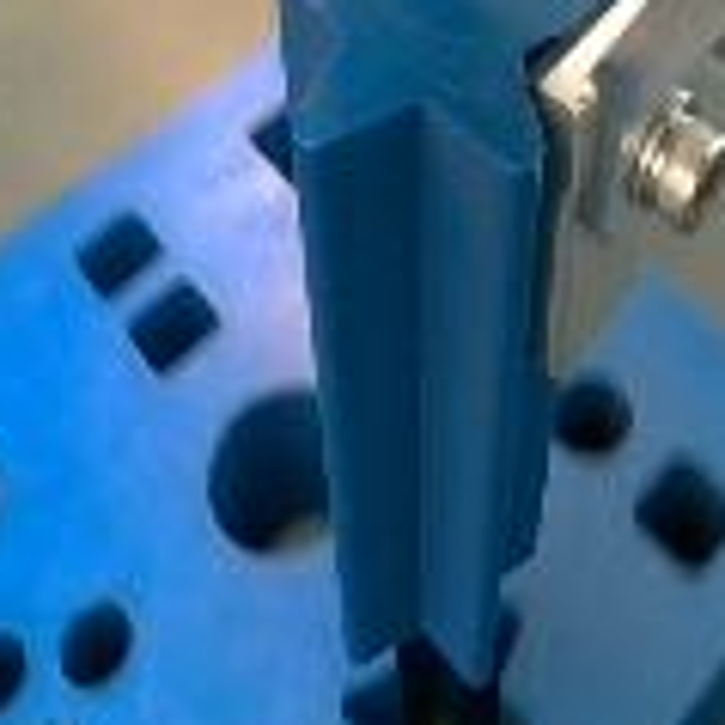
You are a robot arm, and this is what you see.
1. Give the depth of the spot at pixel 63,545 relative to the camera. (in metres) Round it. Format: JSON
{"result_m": 0.25}
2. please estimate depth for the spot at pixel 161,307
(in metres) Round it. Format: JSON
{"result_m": 0.30}
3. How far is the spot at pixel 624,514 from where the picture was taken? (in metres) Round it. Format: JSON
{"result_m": 0.24}
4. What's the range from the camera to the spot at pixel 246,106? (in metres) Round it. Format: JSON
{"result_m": 0.34}
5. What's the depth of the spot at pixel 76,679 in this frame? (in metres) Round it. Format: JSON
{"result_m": 0.24}
